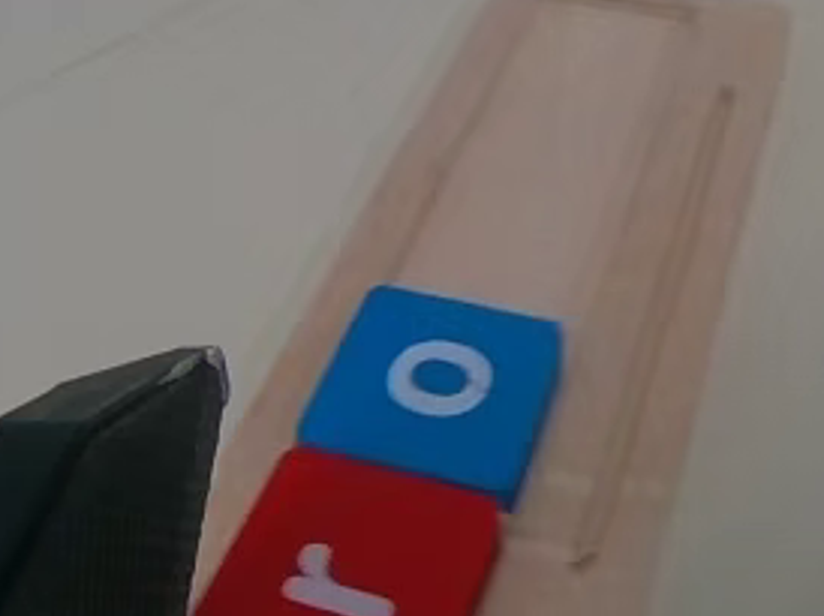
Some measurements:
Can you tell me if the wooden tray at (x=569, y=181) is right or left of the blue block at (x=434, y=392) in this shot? right
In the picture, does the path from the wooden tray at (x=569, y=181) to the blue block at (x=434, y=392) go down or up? down
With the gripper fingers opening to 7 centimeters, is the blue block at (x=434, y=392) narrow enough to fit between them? yes
